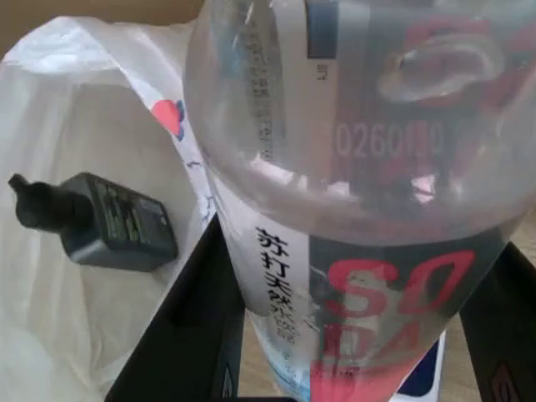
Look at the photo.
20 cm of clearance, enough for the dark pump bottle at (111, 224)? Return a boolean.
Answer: True
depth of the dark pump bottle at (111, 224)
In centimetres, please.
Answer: Roughly 29.4 cm
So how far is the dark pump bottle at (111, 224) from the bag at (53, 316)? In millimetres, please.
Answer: Roughly 124 mm
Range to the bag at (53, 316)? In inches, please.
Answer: Roughly 13.7 in
